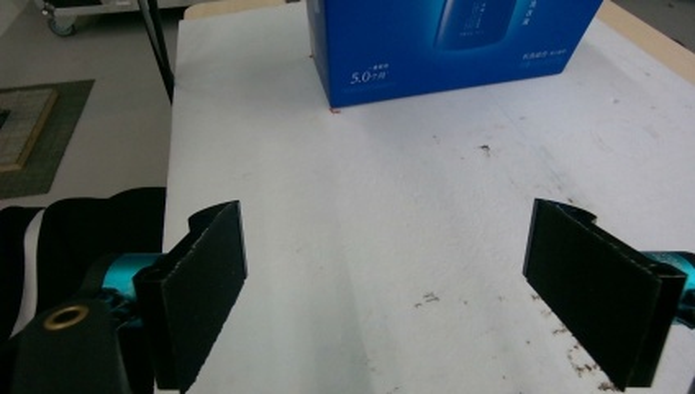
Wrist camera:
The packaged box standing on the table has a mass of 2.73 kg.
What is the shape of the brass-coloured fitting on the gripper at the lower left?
The brass-coloured fitting is shaped like a round ring.
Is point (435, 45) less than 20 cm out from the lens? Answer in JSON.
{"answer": false}
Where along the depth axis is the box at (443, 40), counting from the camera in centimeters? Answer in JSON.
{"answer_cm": 29.7}
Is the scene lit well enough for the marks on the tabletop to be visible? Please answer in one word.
Yes
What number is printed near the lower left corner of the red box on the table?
The box on the table is blue rather than red, and the number printed there is 5.0.
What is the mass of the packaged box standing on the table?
The packaged box has a mass of 2.73 kg.
